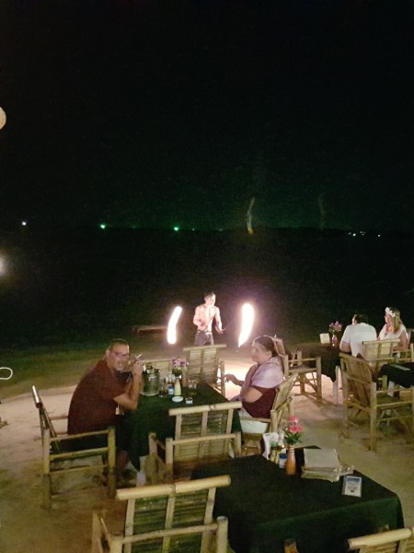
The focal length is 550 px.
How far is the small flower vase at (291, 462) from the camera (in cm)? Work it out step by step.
Edges: (290, 445), (290, 475)
True span ≈ 17.3 cm
Span in the image = 475 - 445 = 30 px
Distance = focal length · true span / span in the image = 550 · 17.3 / 30 = 317.2 cm
